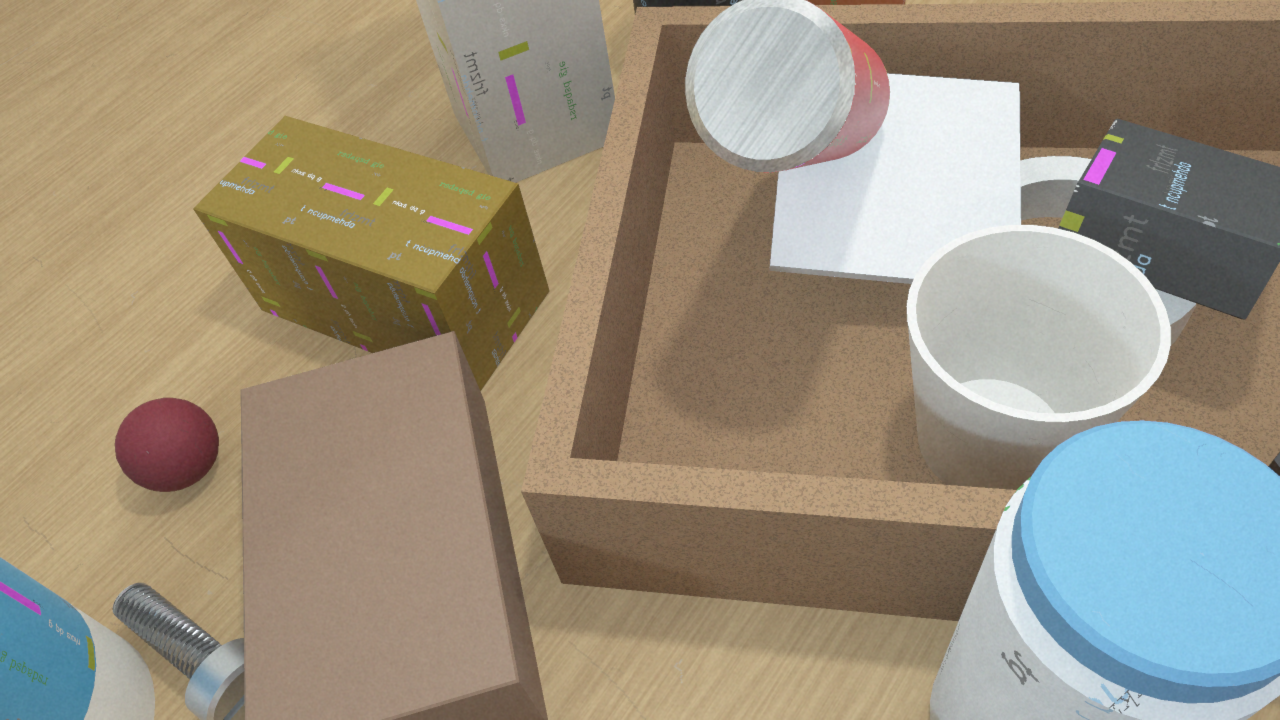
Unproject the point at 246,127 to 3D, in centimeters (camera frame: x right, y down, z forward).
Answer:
(-22.8, -13.4, 56.7)

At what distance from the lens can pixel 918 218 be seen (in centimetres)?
41.3

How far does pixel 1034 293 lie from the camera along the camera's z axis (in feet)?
1.206

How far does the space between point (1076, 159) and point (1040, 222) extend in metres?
0.031

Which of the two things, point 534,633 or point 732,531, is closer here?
point 732,531

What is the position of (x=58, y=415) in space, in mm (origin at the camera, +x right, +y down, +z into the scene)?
(-271, 26, 457)

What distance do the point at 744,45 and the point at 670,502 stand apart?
0.469ft

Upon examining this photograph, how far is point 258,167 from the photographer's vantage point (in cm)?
43.3

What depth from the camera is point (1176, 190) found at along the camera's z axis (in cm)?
36.0

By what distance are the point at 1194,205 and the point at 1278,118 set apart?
0.484ft

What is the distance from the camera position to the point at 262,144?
1.452 feet

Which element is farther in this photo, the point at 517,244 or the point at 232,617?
the point at 517,244

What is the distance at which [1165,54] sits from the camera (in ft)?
1.415

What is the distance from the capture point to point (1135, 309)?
0.335 metres

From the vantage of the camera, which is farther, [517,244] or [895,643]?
[517,244]

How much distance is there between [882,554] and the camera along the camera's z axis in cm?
31.8

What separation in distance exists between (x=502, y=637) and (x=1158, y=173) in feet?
0.965

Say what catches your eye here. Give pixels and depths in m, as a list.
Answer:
- can [784,86]: 0.297 m
